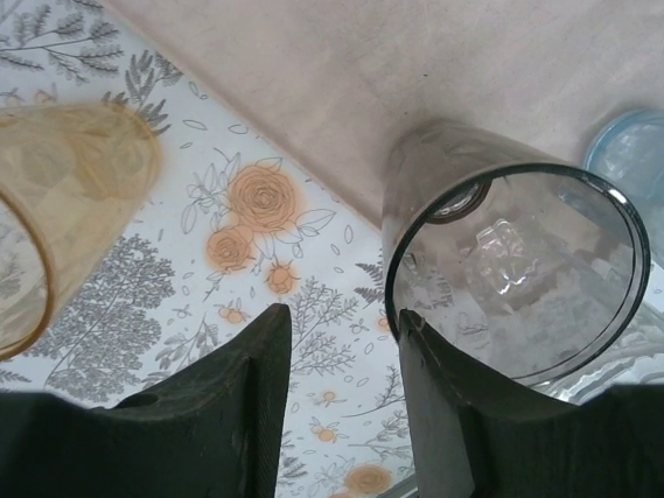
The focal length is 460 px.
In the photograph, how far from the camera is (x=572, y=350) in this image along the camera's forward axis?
0.158m

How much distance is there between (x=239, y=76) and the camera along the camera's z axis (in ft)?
0.811

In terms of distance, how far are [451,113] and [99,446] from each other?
0.250 meters

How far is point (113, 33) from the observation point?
0.793 feet

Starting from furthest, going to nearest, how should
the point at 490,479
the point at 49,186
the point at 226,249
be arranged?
1. the point at 226,249
2. the point at 49,186
3. the point at 490,479

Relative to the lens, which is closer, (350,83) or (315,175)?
(350,83)

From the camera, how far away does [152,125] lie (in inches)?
10.33

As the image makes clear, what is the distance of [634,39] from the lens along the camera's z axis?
23.7 centimetres

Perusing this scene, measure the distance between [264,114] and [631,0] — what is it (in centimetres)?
19.8

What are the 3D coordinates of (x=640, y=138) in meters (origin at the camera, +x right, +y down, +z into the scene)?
(0.155, -0.056, 0.226)

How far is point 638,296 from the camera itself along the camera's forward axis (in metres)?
0.142

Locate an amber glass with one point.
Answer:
(41,235)

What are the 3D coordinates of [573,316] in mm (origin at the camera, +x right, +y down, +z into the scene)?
(86, 24, 159)

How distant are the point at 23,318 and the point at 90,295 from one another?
0.164m

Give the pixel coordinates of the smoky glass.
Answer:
(519, 268)

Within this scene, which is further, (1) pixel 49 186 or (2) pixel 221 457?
(1) pixel 49 186

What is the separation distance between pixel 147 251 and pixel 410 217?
0.217m

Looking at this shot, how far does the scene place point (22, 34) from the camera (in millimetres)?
243

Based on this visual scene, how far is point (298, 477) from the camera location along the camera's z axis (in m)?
0.392
